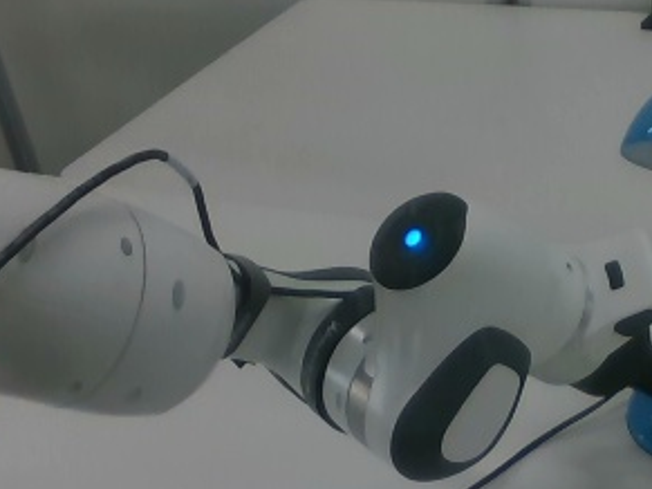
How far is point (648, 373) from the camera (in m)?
0.974
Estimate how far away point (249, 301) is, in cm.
84.7
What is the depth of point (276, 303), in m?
0.867
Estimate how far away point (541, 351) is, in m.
0.889
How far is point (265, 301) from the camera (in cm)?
85.8
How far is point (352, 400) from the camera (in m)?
0.856
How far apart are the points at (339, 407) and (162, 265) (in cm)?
23.0
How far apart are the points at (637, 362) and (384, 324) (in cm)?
21.3
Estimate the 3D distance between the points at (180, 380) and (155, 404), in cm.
2.1
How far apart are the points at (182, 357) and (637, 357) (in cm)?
37.7
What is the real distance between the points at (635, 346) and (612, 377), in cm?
2.7
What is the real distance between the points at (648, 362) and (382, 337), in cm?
22.3
